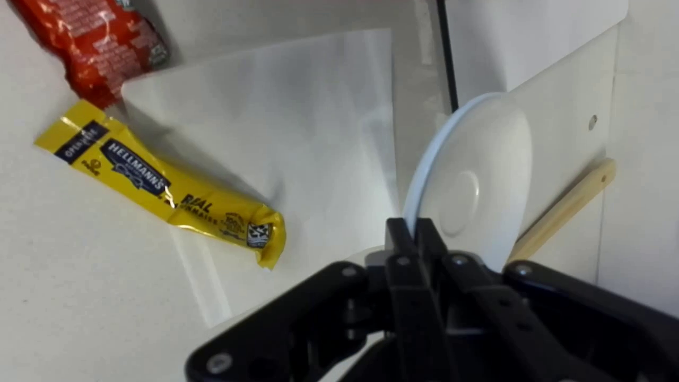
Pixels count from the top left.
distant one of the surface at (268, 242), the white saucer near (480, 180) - the white saucer near (480, 180)
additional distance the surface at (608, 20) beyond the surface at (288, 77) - 13.0cm
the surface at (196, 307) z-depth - 18.2cm
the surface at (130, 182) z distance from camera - 14.2cm
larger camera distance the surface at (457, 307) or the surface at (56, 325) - the surface at (56, 325)
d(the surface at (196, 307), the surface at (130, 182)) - 7.1cm
